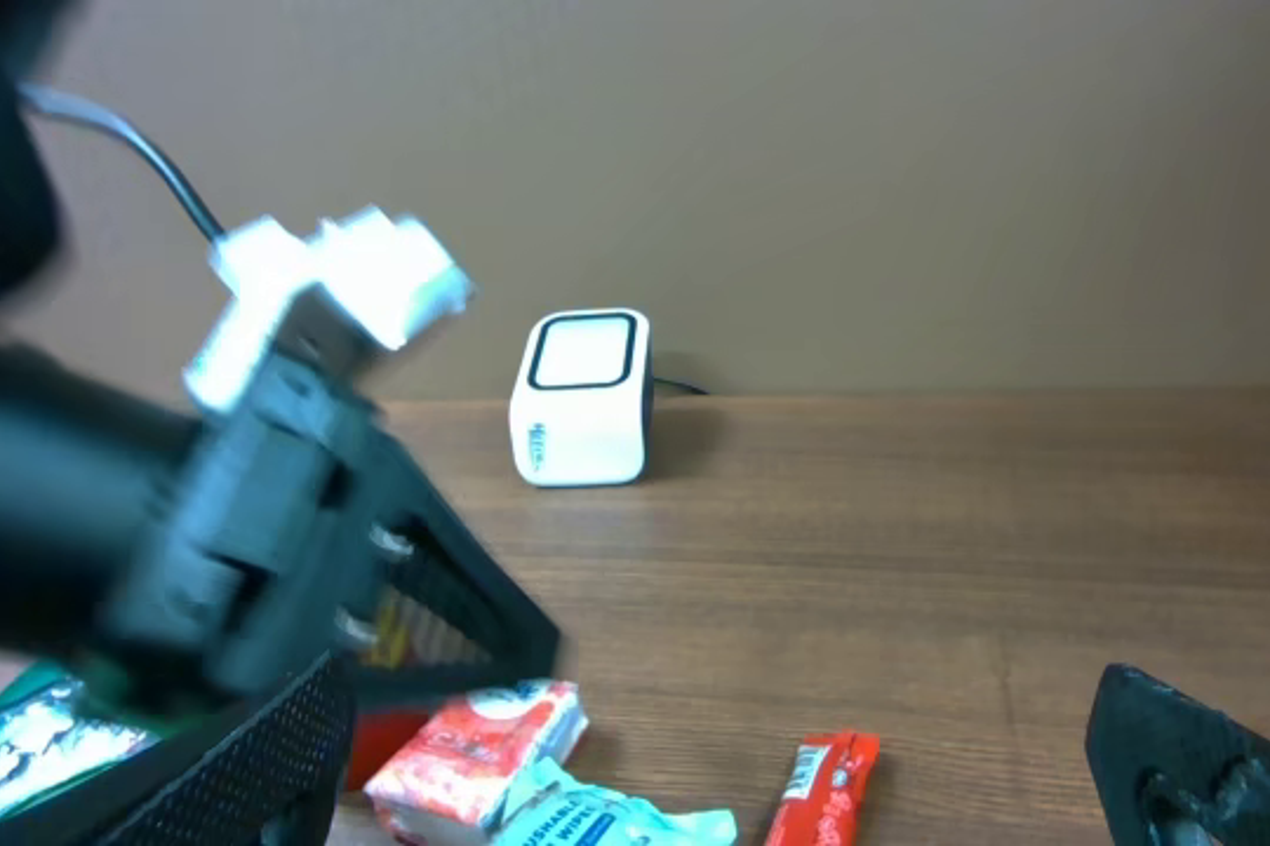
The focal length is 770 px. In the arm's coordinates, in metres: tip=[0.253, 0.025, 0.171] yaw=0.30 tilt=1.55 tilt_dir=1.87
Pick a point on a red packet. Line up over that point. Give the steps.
Red packet: at (819, 800)
Going straight down, the gripper lands: below the image
Gap right in the image ≈ 0.023 m
Gap up in the image ≈ 0.116 m
Image right, in the arm's axes = (cos(yaw), sin(yaw)) = (cos(0.30), sin(0.30)) = (0.955, 0.296)
Image up, in the arm's axes = (-sin(yaw), cos(yaw)) = (-0.296, 0.955)
Move = gap right × image right + gap up × image up = 0.023 × (0.955, 0.296) + 0.116 × (-0.296, 0.955) = (-0.012, 0.118) m
Goal = tip + move = (0.253, 0.025) + (-0.012, 0.118) = (0.241, 0.143) m
Length of the move = √((-0.012)² + 0.118²) = 0.119 m
Lined up before moving (within 0.02 m)? 0.119 ≥ 0.02, so no
